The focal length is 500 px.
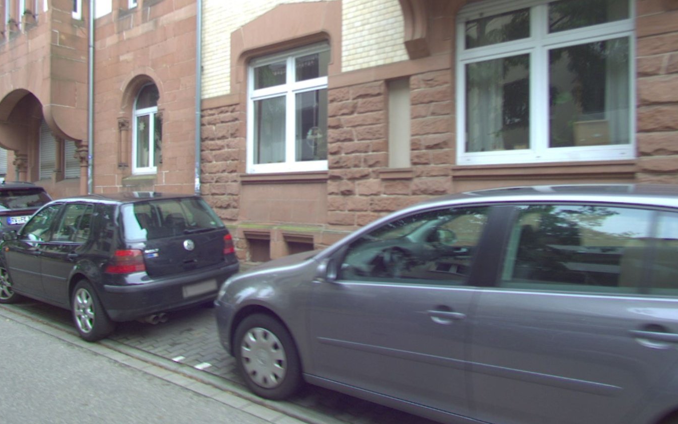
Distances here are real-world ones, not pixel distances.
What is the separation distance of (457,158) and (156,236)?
3726mm

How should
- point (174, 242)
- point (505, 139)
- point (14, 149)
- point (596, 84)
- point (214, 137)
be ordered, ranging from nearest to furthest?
point (174, 242) → point (505, 139) → point (214, 137) → point (596, 84) → point (14, 149)

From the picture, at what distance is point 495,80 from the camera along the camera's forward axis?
6754 millimetres

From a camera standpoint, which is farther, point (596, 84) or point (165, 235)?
point (596, 84)

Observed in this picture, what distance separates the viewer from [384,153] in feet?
22.6

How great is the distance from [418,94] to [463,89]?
560mm

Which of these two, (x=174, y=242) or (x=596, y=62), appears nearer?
(x=174, y=242)

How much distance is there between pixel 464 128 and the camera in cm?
653

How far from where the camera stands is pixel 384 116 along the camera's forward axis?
271 inches

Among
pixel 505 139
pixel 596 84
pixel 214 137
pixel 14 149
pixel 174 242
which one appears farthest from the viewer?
pixel 14 149

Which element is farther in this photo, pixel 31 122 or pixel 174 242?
pixel 31 122

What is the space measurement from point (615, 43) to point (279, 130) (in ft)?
16.7

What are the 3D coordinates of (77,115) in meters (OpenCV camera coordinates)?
(-6.14, -2.20, 11.07)

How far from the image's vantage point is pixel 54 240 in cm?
522

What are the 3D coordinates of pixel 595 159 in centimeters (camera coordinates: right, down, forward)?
(266, -54, 554)

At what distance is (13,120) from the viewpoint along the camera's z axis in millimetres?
13058

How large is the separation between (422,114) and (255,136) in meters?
3.35

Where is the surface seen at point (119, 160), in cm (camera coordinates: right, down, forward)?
(-495, -113, 1077)

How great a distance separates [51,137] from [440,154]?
1154 centimetres

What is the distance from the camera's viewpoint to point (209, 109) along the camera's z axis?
29.2ft

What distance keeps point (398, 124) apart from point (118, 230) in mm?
3969

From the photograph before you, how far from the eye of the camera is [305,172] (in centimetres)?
771

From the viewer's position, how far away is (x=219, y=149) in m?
8.76
